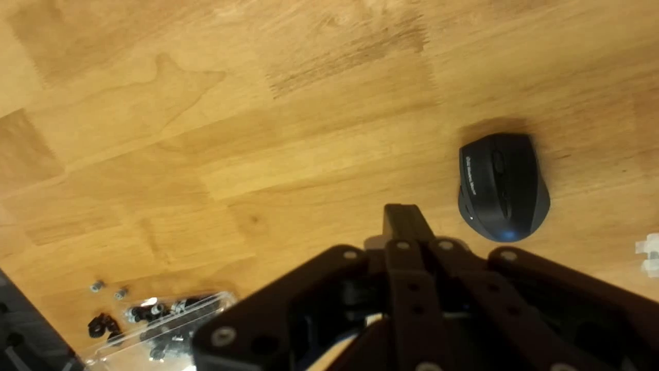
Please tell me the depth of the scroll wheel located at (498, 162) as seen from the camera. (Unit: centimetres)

29.4 cm

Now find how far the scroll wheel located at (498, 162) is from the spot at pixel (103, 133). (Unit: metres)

0.380 m

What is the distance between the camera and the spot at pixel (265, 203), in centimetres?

38.8 cm

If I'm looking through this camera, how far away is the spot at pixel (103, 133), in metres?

0.391 m

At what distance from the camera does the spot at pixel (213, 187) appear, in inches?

15.5 in

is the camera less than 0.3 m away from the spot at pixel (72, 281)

no

